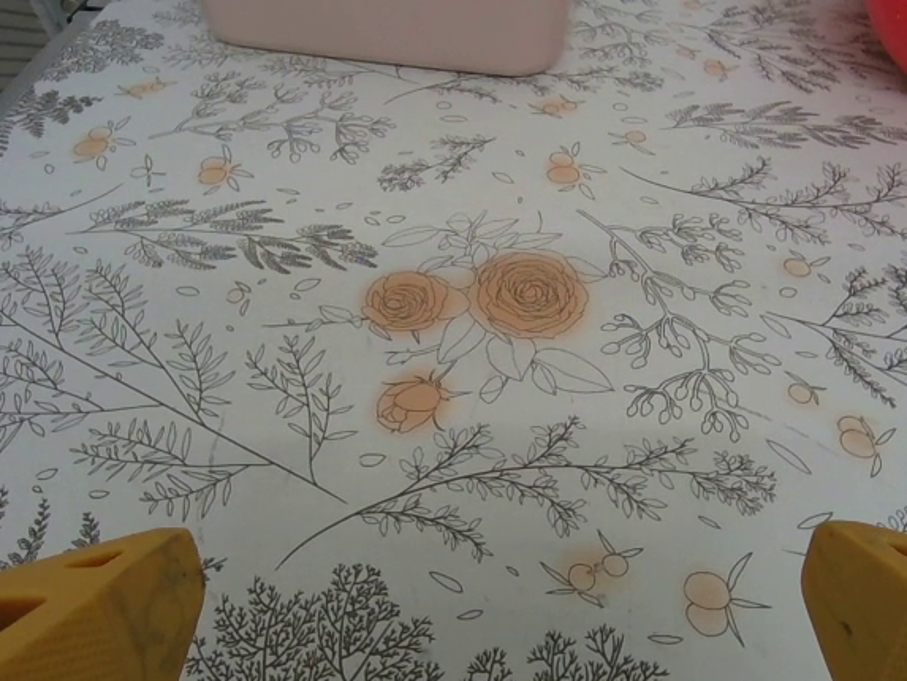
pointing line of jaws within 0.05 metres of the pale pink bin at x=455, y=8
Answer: No
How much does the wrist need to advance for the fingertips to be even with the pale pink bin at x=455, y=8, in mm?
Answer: The pale pink bin at x=455, y=8: 232 millimetres.
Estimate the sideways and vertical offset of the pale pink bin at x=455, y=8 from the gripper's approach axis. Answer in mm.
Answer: Move 19 millimetres to the left and 81 millimetres up.
